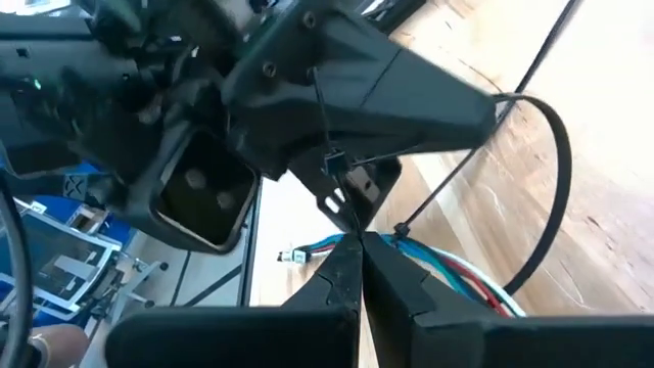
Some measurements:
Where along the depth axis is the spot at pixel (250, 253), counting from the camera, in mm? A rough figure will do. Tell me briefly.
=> Around 346 millimetres.
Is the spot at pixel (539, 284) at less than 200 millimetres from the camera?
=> yes
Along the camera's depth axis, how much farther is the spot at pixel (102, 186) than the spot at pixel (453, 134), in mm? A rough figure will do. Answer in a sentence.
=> The gap is 32 millimetres.
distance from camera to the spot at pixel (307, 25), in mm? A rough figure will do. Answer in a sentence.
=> I'd say 118 millimetres.
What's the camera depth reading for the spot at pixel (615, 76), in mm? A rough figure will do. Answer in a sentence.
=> The camera is 178 millimetres from the spot at pixel (615, 76).
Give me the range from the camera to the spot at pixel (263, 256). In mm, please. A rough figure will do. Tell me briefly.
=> 324 millimetres.
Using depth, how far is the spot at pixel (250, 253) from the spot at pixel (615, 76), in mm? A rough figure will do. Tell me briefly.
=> 317 millimetres
